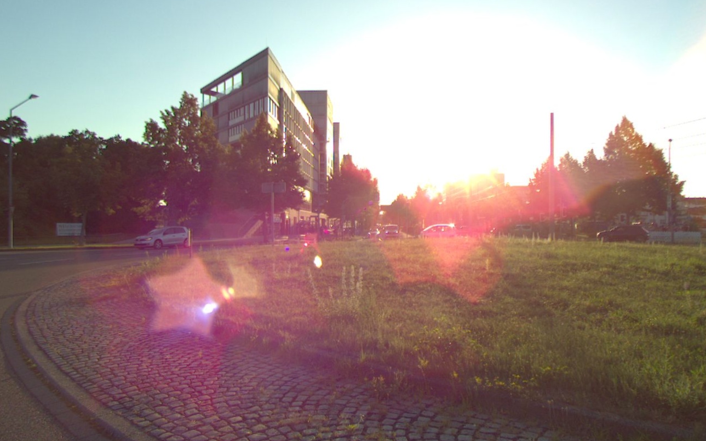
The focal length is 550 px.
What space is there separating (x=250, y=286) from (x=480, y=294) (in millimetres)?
4082

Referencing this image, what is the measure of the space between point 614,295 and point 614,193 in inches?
2672

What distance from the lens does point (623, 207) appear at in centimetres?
6925

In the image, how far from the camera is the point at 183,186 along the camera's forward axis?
1822 inches

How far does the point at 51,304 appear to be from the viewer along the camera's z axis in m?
9.47

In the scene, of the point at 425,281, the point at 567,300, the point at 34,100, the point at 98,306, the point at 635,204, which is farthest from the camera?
the point at 635,204

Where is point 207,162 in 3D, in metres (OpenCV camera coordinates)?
(-12.75, -5.00, 47.68)

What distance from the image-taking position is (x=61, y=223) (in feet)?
244

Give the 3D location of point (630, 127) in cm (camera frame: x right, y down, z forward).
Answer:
(3485, -1136, 6922)

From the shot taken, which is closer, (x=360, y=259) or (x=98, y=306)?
(x=98, y=306)

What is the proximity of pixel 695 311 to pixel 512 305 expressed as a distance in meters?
2.20

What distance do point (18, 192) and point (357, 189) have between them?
41671mm

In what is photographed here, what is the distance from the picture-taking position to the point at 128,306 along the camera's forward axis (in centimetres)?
902

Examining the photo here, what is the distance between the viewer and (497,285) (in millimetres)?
9747

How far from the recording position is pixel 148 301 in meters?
8.93

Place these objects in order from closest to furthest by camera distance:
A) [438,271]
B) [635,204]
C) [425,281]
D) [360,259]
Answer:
[425,281] < [438,271] < [360,259] < [635,204]

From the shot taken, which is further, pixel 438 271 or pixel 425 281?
pixel 438 271

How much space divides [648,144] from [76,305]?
238ft

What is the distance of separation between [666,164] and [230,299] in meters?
69.8

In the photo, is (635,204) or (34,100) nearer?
(34,100)

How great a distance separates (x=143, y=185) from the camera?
153 feet

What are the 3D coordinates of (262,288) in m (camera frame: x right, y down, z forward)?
(-1.60, 1.17, 9.61)

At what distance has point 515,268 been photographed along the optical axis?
1277 centimetres
